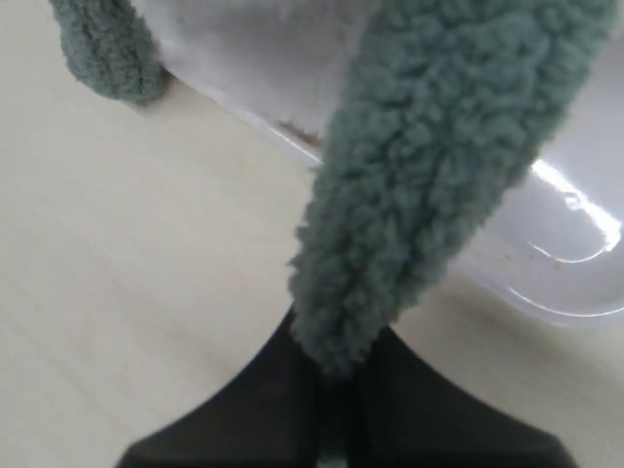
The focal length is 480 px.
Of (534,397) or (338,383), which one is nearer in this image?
(338,383)

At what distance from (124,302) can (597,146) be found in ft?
0.651

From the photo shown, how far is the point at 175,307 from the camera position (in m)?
0.211

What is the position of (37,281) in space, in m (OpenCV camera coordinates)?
(-0.134, 0.033, 0.238)

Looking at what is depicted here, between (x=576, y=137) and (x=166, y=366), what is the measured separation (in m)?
0.184

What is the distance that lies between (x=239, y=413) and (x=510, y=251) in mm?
126

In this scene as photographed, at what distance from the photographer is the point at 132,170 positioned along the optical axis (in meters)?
0.221

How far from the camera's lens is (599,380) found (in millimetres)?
156

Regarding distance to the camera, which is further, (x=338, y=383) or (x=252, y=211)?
(x=252, y=211)

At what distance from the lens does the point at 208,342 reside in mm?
205

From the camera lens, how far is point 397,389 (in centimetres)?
7.1

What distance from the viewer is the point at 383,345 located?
0.087 meters

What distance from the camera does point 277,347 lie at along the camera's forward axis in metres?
0.088

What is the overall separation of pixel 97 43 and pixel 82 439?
0.177 metres

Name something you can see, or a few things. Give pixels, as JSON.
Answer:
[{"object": "scarf", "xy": [439, 166]}]

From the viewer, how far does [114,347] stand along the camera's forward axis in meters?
0.222

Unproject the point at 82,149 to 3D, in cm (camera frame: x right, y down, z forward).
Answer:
(-10.9, -3.1, 23.0)

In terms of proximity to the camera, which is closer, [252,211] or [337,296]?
[337,296]
